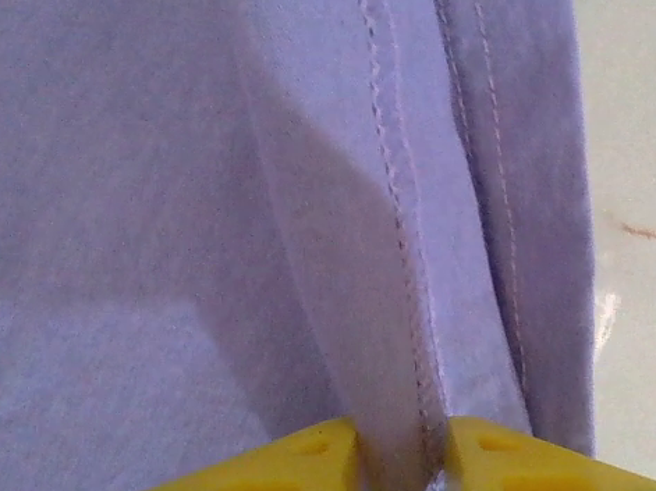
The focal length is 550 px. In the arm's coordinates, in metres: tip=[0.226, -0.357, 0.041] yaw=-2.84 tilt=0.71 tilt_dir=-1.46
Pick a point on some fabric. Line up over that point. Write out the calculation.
Fabric: at (216, 273)
Going straight down, the gripper lands at: (404, 444)
Gap right in the image ~ -0.037 m
Gap up in the image ~ 0.033 m
Image right, in the arm's axes = (cos(yaw), sin(yaw)) = (cos(-2.84), sin(-2.84)) = (-0.955, -0.297)
Image up, in the arm's axes = (-sin(yaw), cos(yaw)) = (0.297, -0.955)
Move = gap right * image right + gap up * image up = -0.037 * (-0.955, -0.297) + 0.033 * (0.297, -0.955) = (0.045, -0.021) m
New position = tip + move = (0.226, -0.357) + (0.045, -0.021) = (0.271, -0.378) m
Length of the move = sqrt(0.045**2 + (-0.021)**2) = 0.050 m
Lined up already (within 0.02 m)? 0.050 >= 0.02, so no
